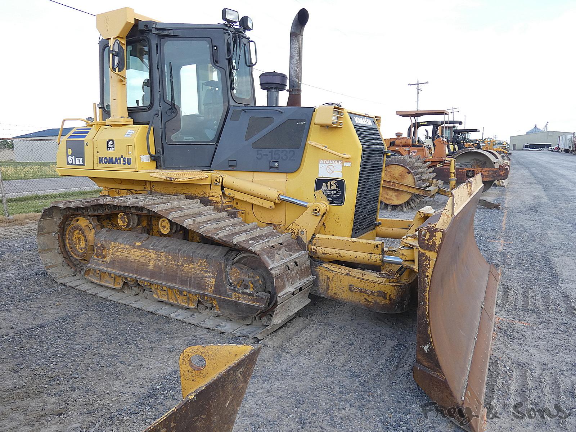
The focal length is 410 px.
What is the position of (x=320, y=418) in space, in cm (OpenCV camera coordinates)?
(22, 136, 274)

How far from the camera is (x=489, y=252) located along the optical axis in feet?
21.7

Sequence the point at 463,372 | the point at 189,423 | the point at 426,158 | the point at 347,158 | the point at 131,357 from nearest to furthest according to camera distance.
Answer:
1. the point at 189,423
2. the point at 463,372
3. the point at 131,357
4. the point at 347,158
5. the point at 426,158

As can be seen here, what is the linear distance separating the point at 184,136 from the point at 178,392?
288 centimetres

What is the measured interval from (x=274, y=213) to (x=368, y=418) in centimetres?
246

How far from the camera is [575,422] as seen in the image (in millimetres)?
2678

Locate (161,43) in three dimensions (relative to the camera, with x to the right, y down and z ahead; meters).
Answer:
(-1.43, -1.95, 4.64)

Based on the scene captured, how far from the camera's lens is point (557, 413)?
9.04 feet

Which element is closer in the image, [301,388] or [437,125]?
[301,388]

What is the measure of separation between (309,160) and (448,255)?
185 centimetres

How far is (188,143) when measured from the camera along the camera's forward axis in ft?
15.7

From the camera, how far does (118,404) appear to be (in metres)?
2.89

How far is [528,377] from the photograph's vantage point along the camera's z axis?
124 inches

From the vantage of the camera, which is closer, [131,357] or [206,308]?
[131,357]

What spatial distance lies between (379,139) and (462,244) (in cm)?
167

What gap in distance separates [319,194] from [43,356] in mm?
2972

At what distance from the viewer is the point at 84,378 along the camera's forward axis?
3.21 m

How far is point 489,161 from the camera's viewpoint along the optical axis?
13.5 meters

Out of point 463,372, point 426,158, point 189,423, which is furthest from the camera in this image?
point 426,158

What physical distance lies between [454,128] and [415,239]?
788 inches

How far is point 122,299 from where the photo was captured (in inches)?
185

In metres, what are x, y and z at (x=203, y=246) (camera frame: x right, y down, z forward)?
(-0.90, 0.32, 4.36)

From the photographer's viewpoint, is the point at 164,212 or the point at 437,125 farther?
the point at 437,125
